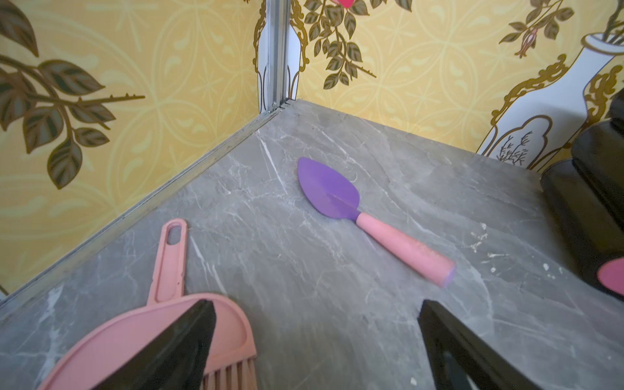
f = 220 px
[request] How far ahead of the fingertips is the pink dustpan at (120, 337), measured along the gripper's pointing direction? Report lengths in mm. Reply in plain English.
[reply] The forward distance from the fingertips along the tool axis to the pink dustpan at (120, 337) is 28 mm.
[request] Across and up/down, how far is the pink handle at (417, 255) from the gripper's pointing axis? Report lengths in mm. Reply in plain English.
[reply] To center the pink handle at (417, 255) on the tool axis, the gripper moves 98 mm right and 57 mm down.
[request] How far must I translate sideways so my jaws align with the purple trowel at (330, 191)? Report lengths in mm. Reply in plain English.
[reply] To line the gripper up with the purple trowel at (330, 191), it needs to move 23 mm right.
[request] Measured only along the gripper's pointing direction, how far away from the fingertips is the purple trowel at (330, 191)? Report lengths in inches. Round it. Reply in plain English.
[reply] Along where the gripper points, the separation between its tips and the purple trowel at (330, 191) is 8 in.
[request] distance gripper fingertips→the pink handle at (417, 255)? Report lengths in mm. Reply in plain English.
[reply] The pink handle at (417, 255) is located 148 mm from the end effector's fingertips.
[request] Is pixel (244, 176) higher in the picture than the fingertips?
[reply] Yes.
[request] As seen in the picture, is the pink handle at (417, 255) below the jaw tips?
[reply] No.
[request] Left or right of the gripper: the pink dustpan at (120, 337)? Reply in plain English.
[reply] For alignment with the pink dustpan at (120, 337), the direction of travel is left.
